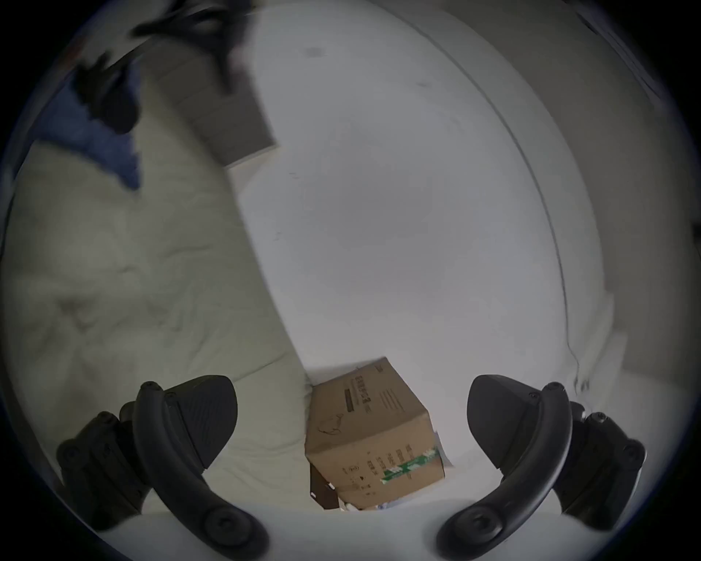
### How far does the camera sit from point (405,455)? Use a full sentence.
From where the picture was taken, point (405,455) is about 64.1 centimeters away.

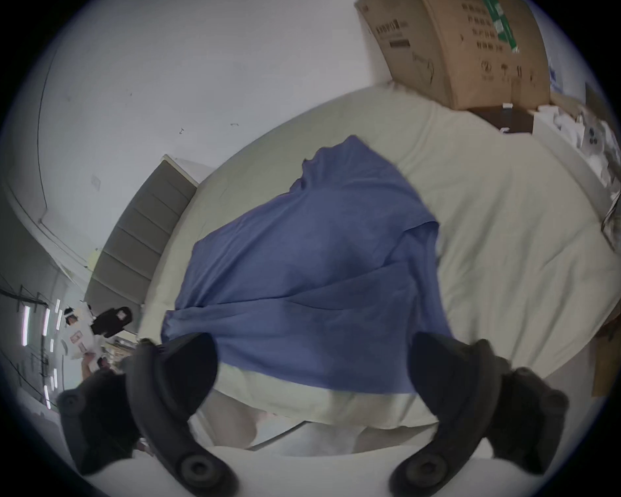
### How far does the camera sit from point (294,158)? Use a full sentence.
From where the picture was taken, point (294,158) is about 53.3 centimeters away.

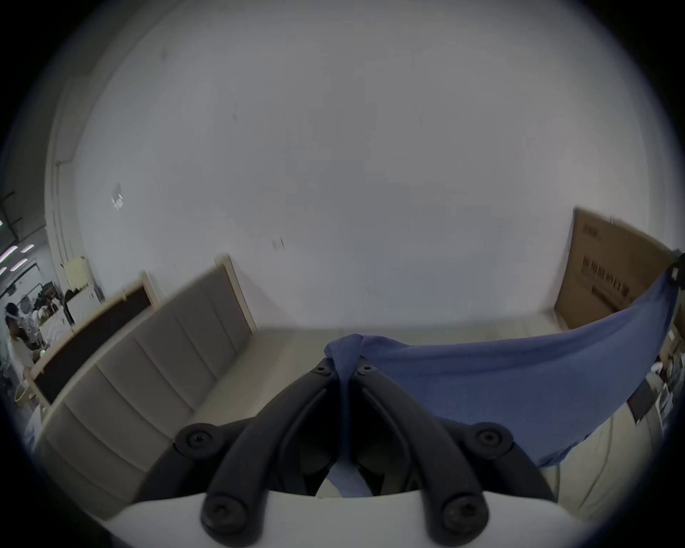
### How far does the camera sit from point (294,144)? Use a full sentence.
From where the picture was taken, point (294,144) is about 57.6 centimeters away.

